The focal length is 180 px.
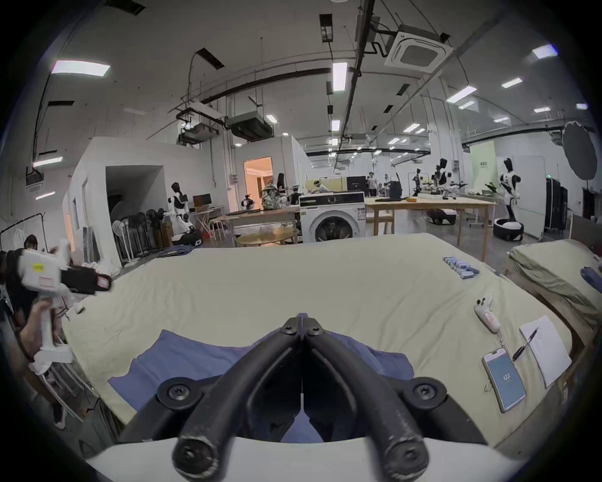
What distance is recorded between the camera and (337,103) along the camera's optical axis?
22.059ft

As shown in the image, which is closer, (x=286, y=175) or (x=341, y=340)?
(x=341, y=340)

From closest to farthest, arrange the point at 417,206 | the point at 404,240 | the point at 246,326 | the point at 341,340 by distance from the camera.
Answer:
the point at 341,340 < the point at 246,326 < the point at 404,240 < the point at 417,206

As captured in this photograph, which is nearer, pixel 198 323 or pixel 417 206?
pixel 198 323

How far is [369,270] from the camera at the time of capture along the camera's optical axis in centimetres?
68.0

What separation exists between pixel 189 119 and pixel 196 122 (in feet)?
1.187

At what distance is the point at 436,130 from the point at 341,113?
16.254 ft

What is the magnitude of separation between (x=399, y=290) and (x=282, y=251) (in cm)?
70.4

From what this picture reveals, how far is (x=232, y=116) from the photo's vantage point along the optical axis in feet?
17.688

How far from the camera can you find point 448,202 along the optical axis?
4.520 ft

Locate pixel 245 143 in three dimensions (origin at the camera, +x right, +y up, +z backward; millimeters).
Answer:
(-2144, 3794, -6092)

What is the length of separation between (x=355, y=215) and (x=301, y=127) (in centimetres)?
835.6

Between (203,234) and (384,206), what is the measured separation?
15.222 ft

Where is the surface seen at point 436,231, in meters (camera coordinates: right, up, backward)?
(2.817, 0.196, -3.017)

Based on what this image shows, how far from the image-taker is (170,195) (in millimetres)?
4260

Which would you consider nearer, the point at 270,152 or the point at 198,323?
the point at 198,323

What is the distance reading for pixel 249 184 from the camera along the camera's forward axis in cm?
668.8

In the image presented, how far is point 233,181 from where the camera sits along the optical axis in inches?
247.66

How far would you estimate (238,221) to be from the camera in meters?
1.806

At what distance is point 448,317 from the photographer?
335mm

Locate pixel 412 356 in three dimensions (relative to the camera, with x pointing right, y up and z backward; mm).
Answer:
(231, -240, -271)

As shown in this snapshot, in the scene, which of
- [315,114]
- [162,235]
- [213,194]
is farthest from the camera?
[315,114]

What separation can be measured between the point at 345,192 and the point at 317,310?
4.122 ft
